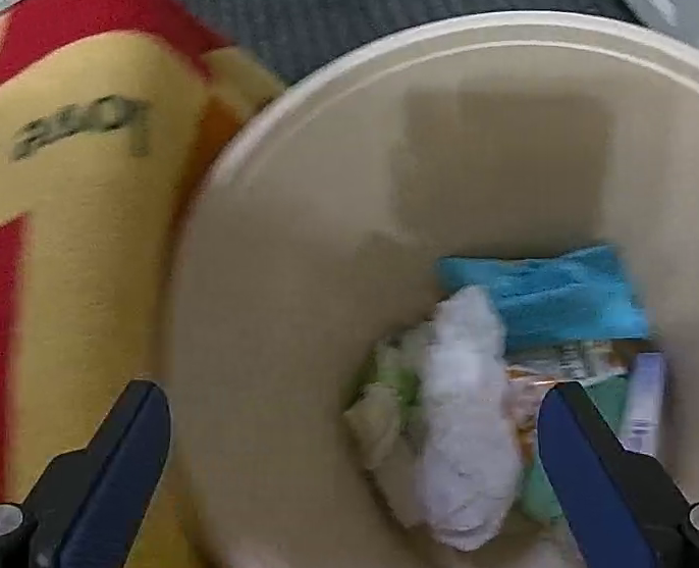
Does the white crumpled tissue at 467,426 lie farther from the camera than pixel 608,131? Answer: Yes
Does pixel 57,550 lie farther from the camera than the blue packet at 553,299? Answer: No
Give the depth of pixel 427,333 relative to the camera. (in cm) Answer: 39.4 cm
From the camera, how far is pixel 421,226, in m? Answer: 0.355 m
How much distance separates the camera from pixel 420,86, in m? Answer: 0.280 m
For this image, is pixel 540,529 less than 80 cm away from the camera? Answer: Yes
